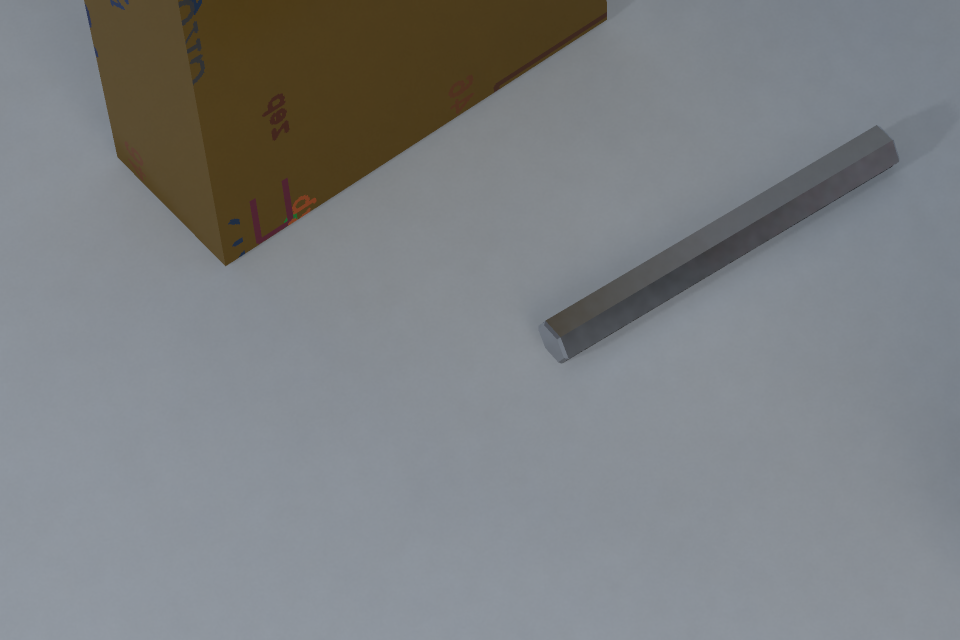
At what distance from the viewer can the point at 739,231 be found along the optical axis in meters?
0.620

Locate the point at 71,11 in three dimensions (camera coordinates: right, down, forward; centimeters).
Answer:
(-8.3, -6.3, 67.3)

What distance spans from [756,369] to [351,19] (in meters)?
0.099

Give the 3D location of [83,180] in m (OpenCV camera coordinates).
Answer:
(-0.078, -0.027, 0.646)

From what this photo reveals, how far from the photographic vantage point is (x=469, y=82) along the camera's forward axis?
0.646 metres

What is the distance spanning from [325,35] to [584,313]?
70 millimetres

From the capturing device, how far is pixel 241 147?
2.001 feet

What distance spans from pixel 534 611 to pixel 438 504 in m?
0.029

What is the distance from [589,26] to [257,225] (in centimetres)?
8.3

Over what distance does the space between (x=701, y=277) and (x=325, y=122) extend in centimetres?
7.7

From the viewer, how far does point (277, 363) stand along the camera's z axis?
24.30 inches

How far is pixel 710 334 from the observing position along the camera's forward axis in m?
0.616

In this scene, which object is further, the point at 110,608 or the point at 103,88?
the point at 103,88

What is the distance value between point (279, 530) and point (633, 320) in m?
0.078

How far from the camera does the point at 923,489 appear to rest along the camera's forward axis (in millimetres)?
593

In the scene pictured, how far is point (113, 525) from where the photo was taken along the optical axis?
597 millimetres

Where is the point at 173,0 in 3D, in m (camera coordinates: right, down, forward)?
(-0.053, -0.055, 0.573)

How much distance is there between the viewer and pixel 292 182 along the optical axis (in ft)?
2.059

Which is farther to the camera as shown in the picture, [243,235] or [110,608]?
[243,235]

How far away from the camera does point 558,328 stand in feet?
1.997
